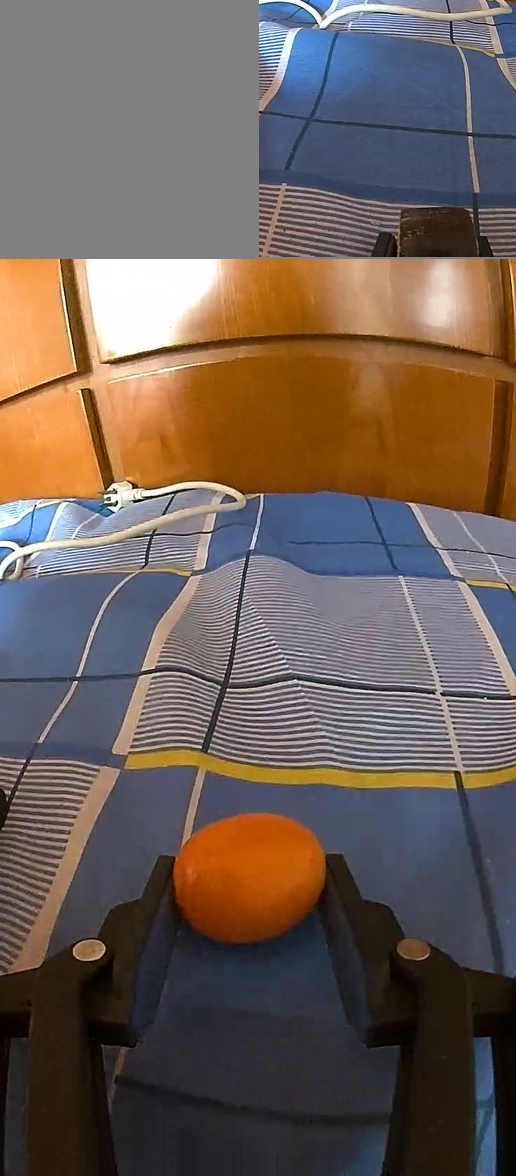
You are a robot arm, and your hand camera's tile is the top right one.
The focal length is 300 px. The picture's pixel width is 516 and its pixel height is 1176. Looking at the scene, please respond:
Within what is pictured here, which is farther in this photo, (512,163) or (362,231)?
(512,163)

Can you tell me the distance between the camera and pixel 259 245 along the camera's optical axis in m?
0.116

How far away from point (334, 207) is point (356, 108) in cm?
7.1

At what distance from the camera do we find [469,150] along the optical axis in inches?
6.43

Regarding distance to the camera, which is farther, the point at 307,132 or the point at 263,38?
the point at 263,38

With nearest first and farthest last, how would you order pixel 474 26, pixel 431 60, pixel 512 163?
pixel 512 163, pixel 431 60, pixel 474 26

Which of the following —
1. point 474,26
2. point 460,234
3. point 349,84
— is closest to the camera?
point 460,234

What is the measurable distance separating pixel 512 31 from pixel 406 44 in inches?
4.47

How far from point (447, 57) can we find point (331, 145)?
11.9 cm

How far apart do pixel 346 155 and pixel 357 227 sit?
0.145 ft

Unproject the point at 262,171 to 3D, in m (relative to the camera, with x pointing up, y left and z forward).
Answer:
(-0.020, 0.067, 0.148)

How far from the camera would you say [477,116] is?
0.183 metres

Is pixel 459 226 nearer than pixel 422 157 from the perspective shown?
Yes

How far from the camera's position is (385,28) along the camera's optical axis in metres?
0.261

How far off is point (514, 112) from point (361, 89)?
103mm

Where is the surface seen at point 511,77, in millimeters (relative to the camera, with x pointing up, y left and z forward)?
(41, -94, 217)

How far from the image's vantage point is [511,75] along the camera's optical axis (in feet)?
0.717

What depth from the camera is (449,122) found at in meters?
0.178

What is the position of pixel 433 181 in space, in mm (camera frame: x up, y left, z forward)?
(-26, -22, 146)

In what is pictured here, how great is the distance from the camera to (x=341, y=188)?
142mm

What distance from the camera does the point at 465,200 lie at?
0.138 m

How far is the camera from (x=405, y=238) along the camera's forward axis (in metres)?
0.101

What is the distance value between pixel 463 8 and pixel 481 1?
0.033 m
